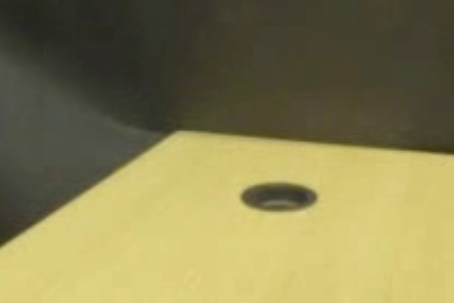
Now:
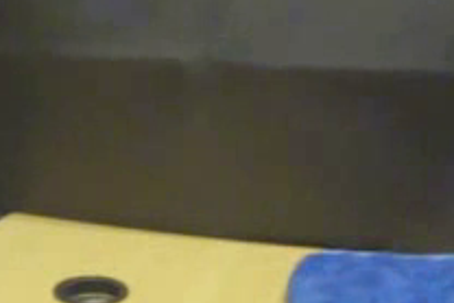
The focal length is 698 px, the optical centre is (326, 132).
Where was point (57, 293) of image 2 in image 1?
[244, 199]
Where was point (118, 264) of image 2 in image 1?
[300, 172]
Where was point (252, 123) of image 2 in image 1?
[431, 35]
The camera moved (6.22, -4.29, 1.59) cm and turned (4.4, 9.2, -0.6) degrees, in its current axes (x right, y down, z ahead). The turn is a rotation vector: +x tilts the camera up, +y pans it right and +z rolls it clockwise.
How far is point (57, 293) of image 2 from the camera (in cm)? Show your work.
In image 1: (244, 199)
Lens distortion: too large to triangulate
Depth by eye: about 51.6 cm
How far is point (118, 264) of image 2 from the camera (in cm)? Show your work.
In image 1: (300, 172)
Lens distortion: too large to triangulate
Depth by eye: about 59.2 cm
